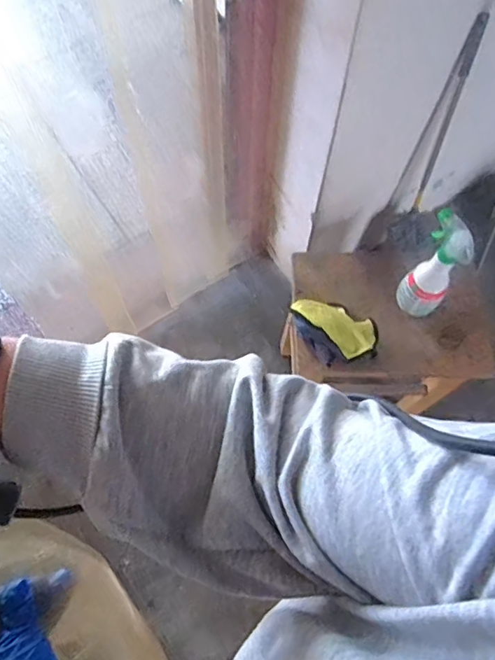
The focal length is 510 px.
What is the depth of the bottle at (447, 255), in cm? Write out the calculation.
Edge pixels: (463, 221), (411, 316)
Actual size: about 18.8 cm
Apparent size = sqrt((463 - 411)^2 + (316 - 221)^2) = 108 px
Distance from the camera = focal length * actual size / apparent size = 510 * 18.8 / 108 = 88.8 cm
